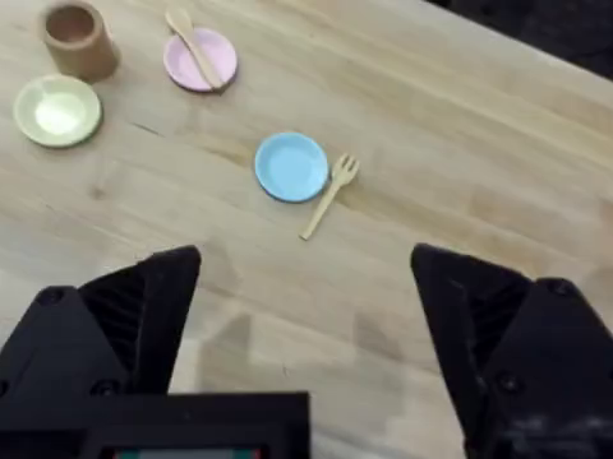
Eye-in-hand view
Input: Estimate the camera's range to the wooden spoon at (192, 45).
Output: It's about 51.5 cm away.
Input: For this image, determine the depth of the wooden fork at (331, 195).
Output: I'd say 49.9 cm.
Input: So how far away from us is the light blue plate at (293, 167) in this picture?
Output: 50.0 cm, roughly.
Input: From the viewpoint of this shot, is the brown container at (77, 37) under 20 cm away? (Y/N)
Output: N
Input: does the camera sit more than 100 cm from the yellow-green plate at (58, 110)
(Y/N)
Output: N
